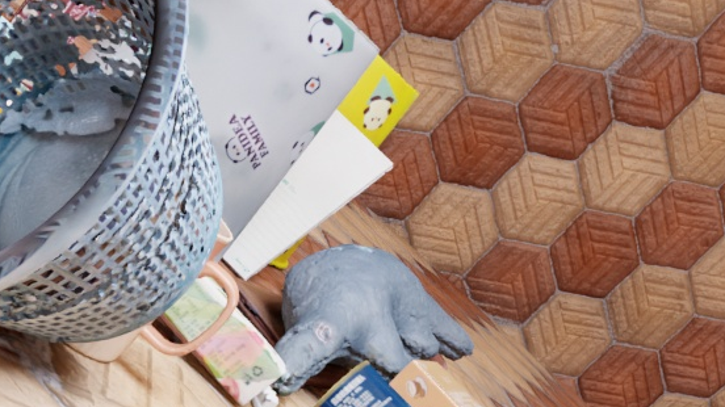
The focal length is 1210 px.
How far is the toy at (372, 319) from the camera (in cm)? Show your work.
Edge pixels: (275, 345), (473, 345)
Real size ≈ 17.3 cm
Size in pixels = 473 - 275 = 198 px
Distance from the camera = focal length * real size / size in pixels = 1210 * 17.3 / 198 = 105.7 cm
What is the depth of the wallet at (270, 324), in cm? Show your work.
Edge pixels: (241, 281), (333, 383)
Real size ≈ 12.3 cm
Size in pixels = sqrt((333 - 241)^2 + (383 - 281)^2) = 137 px
Distance from the camera = focal length * real size / size in pixels = 1210 * 12.3 / 137 = 108.6 cm
